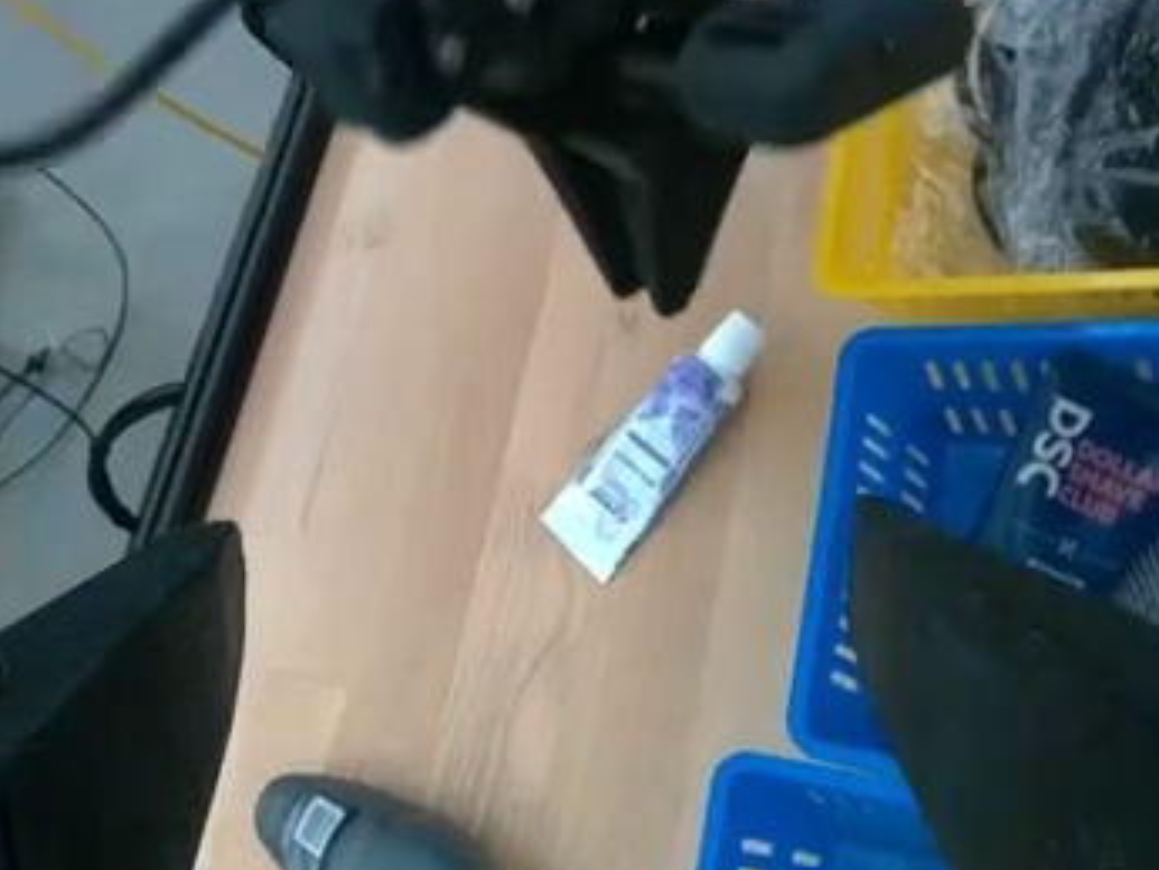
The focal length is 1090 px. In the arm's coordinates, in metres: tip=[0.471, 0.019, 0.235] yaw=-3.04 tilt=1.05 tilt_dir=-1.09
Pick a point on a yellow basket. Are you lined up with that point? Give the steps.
Yellow basket: pixel (878, 152)
Going straight down, the gripper lands at: (982, 864)
Gap right in the picture ≈ 0.028 m (measured in the arm's xy plane; from this camera angle, the point appears left of the landing spot)
Gap up in the picture ≈ 0.190 m
Picture right, in the arm's axes = (cos(yaw), sin(yaw)) = (cos(-3.04), sin(-3.04)) = (-0.995, -0.101)
Picture up, in the arm's axes = (-sin(yaw), cos(yaw)) = (0.101, -0.995)
Move = gap right · picture right + gap up · picture up = 0.028 · (-0.995, -0.101) + 0.190 · (0.101, -0.995) = (-0.009, -0.192) m
Target = tip + move = (0.471, 0.019) + (-0.009, -0.192) = (0.462, -0.173) m
Length of the move = √((-0.009)² + (-0.192)²) = 0.192 m
Lined up (within 0.02 m)? 0.192 ≥ 0.02, so no
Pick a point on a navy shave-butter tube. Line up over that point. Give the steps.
Navy shave-butter tube: pixel (1117, 438)
Going straight down, the gripper lands at: (982, 864)
Gap right in the picture ≈ 0.061 m
Gap up in the picture ≈ 0.083 m
Picture right, in the arm's axes = (cos(yaw), sin(yaw)) = (cos(-3.04), sin(-3.04)) = (-0.995, -0.101)
Picture up, in the arm's axes = (-sin(yaw), cos(yaw)) = (0.101, -0.995)
Move = gap right · picture right + gap up · picture up = 0.061 · (-0.995, -0.101) + 0.083 · (0.101, -0.995) = (-0.052, -0.089) m
Target = tip + move = (0.471, 0.019) + (-0.052, -0.089) = (0.419, -0.070) m
Length of the move = √((-0.052)² + (-0.089)²) = 0.103 m
Lined up already (within 0.02 m)? 0.103 ≥ 0.02, so no
